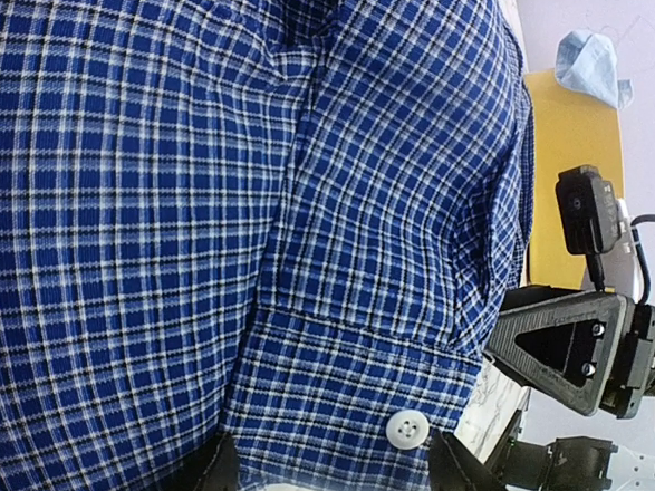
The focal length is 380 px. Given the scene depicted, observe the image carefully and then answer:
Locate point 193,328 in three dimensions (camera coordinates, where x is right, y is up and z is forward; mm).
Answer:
(-32, -20, 84)

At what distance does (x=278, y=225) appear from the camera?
0.104 metres

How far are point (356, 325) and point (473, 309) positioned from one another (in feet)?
0.139

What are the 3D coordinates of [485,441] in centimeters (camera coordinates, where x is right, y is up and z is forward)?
(16.3, -20.0, 32.7)

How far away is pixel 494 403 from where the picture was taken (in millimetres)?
333

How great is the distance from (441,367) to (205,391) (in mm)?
67

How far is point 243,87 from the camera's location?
0.089 metres

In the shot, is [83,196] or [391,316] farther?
[391,316]

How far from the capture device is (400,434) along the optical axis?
10.0 centimetres

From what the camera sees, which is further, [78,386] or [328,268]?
[328,268]

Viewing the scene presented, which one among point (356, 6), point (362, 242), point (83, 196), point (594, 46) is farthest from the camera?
point (594, 46)

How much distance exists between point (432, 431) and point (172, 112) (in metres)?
0.112

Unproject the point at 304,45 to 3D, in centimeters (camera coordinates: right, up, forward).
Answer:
(-0.7, 5.6, 9.6)

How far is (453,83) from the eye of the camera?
3.95 inches

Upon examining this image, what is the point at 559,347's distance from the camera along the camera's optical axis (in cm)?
16.7

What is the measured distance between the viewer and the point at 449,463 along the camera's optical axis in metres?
0.074

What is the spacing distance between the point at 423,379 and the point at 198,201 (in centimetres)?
7.9

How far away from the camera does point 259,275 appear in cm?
10.2

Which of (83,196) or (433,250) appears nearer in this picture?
(83,196)

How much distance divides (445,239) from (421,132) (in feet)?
0.125

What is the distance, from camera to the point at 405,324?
104 mm

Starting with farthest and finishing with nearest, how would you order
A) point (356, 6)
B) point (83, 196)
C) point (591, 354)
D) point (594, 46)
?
point (594, 46), point (591, 354), point (356, 6), point (83, 196)
